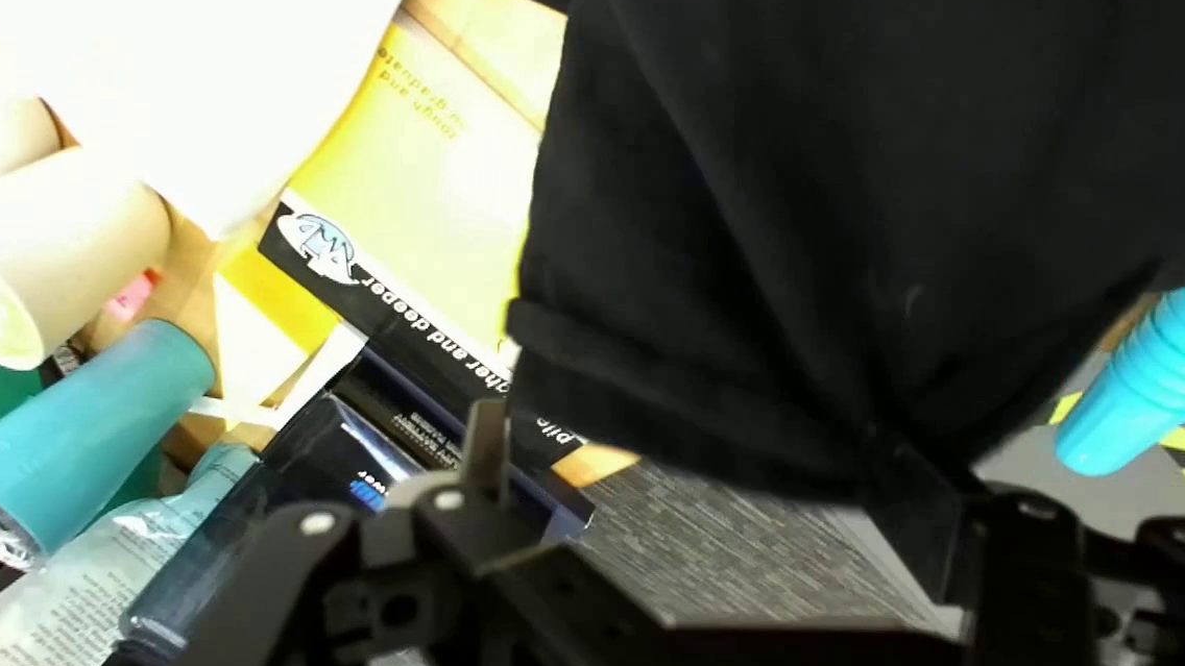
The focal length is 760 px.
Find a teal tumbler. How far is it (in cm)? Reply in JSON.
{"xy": [81, 435], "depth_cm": 50.3}
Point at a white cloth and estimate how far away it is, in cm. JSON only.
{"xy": [187, 81], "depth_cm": 35.7}
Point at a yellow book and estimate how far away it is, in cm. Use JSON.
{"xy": [437, 164], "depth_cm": 38.1}
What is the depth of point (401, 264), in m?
0.433
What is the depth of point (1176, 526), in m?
0.113
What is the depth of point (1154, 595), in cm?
11.1
